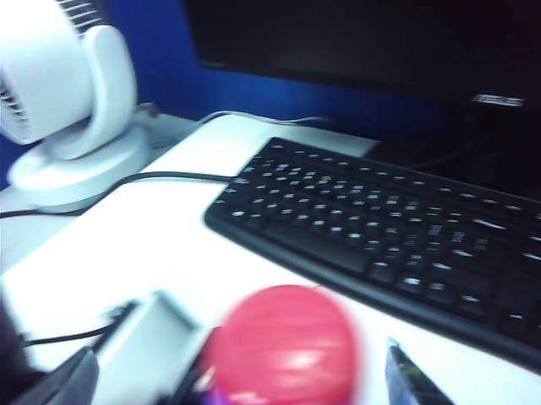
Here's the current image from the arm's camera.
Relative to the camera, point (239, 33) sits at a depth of 37.9 centimeters.
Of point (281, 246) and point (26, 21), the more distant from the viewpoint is point (26, 21).
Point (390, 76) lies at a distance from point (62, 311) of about 36.7 centimeters.
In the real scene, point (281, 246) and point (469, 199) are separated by 18.0 centimeters, point to point.
